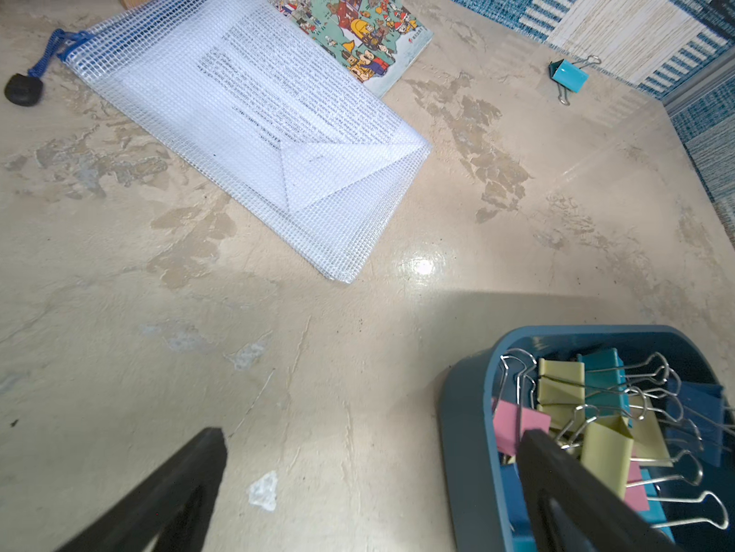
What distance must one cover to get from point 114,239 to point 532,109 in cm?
47.1

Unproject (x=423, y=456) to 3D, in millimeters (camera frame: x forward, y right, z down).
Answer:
(207, 38, 112)

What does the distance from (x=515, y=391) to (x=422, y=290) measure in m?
0.107

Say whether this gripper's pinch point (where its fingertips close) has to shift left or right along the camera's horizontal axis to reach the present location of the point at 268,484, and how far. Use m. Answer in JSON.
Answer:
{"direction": "left", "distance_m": 0.057}

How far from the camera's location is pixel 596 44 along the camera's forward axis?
0.531 m

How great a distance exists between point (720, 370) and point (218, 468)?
21.86 inches

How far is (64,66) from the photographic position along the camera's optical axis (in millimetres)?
206

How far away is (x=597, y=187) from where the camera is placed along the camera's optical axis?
1.314ft

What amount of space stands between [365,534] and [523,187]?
334 millimetres

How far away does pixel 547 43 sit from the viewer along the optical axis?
49.2 centimetres

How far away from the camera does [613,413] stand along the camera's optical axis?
0.220 m

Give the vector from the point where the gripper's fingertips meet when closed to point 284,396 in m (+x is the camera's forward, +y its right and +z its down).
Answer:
(0.094, -0.053, 0.020)

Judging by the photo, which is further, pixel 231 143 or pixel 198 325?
pixel 231 143

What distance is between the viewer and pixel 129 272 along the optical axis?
0.600ft

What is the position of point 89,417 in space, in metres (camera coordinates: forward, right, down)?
(0.157, -0.136, 0.065)

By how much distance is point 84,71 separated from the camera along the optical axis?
0.662 ft

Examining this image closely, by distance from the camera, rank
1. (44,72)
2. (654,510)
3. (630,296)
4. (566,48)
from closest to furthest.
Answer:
(44,72), (654,510), (630,296), (566,48)

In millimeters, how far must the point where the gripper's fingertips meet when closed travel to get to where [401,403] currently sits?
123

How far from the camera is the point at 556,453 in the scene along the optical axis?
7.9 centimetres

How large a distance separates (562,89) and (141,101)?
0.537 metres

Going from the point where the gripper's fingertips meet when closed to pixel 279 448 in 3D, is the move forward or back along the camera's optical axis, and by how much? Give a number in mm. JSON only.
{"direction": "forward", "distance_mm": 85}

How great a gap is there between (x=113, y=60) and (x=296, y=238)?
0.165 m

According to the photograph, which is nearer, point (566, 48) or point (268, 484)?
point (268, 484)

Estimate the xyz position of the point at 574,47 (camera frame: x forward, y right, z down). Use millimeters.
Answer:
(529, 372, -382)

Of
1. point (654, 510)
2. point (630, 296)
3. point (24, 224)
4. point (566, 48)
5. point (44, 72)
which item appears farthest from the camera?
point (566, 48)

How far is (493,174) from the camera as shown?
12.95 inches
